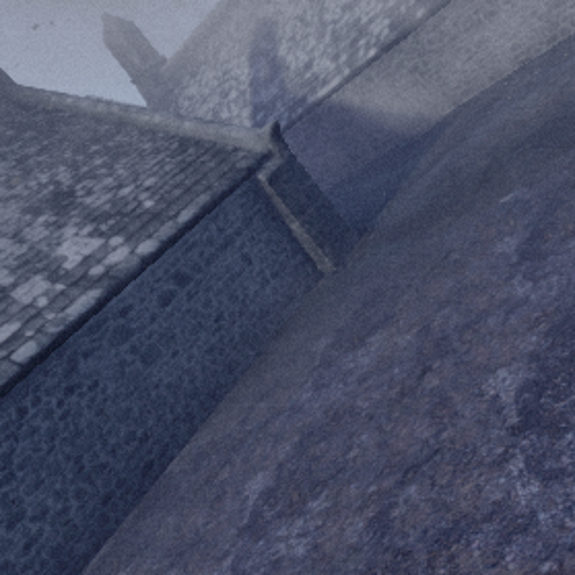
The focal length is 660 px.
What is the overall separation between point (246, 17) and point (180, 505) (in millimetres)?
24490

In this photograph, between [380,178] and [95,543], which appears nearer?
[95,543]

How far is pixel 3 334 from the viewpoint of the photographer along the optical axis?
1023 cm

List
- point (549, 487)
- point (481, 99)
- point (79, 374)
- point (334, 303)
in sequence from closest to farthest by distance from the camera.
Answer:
point (549, 487) → point (79, 374) → point (334, 303) → point (481, 99)

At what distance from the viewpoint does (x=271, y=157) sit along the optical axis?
1453cm

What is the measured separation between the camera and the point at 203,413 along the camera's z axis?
459 inches

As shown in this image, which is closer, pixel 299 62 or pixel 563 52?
pixel 563 52

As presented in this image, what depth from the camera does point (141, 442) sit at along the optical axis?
10744 mm

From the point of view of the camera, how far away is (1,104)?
55.4 feet

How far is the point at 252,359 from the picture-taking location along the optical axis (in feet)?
41.8

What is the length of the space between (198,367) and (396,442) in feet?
18.9

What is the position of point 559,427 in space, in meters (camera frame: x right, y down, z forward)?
(2.15, 1.12, 5.43)

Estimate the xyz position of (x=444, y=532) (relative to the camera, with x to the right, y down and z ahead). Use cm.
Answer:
(121, 193, 525)

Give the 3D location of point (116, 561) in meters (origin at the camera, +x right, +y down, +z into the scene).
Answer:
(-2.42, 3.83, 8.99)

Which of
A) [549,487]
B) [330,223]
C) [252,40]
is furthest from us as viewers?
[252,40]

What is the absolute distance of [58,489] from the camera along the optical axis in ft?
31.7

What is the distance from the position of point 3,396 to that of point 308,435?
4701 mm

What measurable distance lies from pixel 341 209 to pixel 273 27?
10627 mm

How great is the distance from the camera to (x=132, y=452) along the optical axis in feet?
34.8

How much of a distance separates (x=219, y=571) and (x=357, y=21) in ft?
65.2

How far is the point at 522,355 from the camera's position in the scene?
6690 mm

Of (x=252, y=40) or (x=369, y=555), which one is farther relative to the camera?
(x=252, y=40)

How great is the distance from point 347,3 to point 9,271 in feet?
54.4
